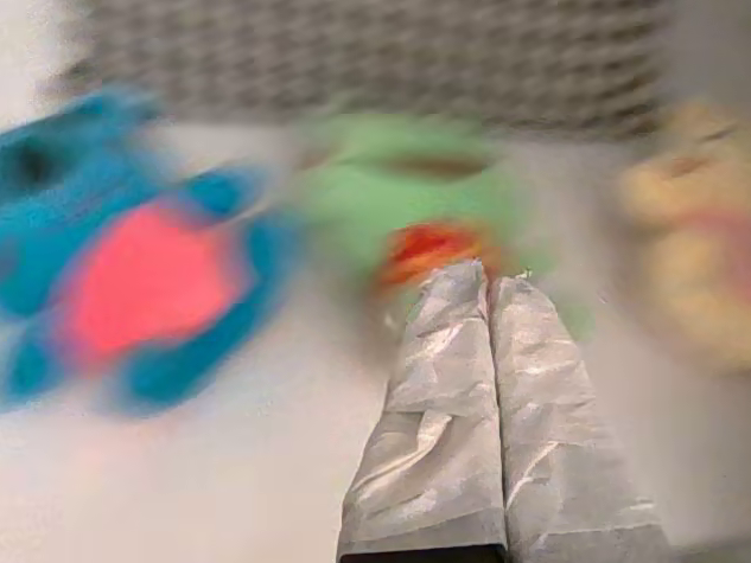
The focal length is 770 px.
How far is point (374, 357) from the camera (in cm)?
41.5
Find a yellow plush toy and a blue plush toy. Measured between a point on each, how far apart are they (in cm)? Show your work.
Yellow plush toy: at (740, 287), depth ≈ 42.1 cm
Blue plush toy: at (102, 245), depth ≈ 35.8 cm
Gap across the image ≈ 32.5 cm
Depth gap = 42.1 - 35.8 = 6.3 cm
Straight-line distance = sqrt(gap across the image^2 + depth gap^2) = sqrt(32.5^2 + 6.3^2) = 33.1 cm
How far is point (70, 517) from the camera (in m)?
0.337
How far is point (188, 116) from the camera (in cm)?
51.5
